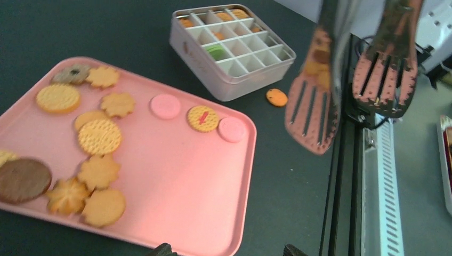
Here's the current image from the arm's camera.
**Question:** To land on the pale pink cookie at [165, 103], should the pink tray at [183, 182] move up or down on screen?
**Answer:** Up.

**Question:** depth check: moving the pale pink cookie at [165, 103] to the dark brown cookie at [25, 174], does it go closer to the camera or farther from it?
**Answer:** Closer.

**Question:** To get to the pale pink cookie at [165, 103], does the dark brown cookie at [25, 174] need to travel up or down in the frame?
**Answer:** Up.

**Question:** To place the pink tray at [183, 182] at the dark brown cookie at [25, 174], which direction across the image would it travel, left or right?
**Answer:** Left.

